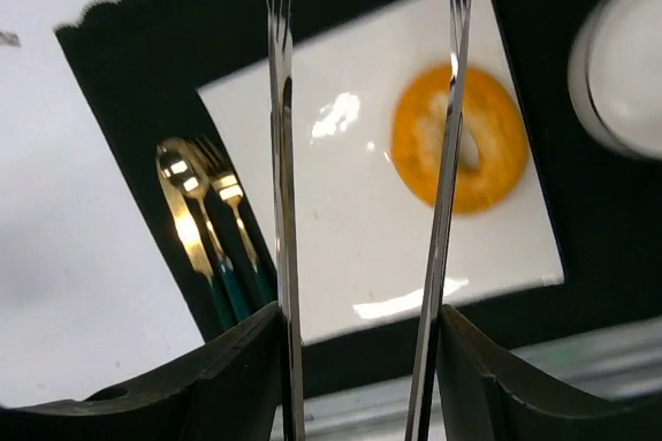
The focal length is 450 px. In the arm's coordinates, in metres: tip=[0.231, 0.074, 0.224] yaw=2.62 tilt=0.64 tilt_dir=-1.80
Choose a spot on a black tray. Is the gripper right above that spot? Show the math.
Black tray: pixel (647, 248)
Spot straight below the gripper: (429, 214)
Offset right in the image ≈ 0.155 m
Offset up in the image ≈ -0.021 m
Image right, in the arm's axes = (cos(yaw), sin(yaw)) = (cos(2.62), sin(2.62)) = (-0.867, 0.498)
Image up, in the arm's axes = (-sin(yaw), cos(yaw)) = (-0.498, -0.867)
Move = offset right * image right + offset up * image up = 0.155 * (-0.867, 0.498) + (-0.021) * (-0.498, -0.867) = (-0.124, 0.095) m
Target = tip + move = (0.231, 0.074) + (-0.124, 0.095) = (0.107, 0.169) m
Length of the move = sqrt((-0.124)^2 + 0.095^2) = 0.156 m
Lined up (within 0.02 m)? 0.156 >= 0.02, so no
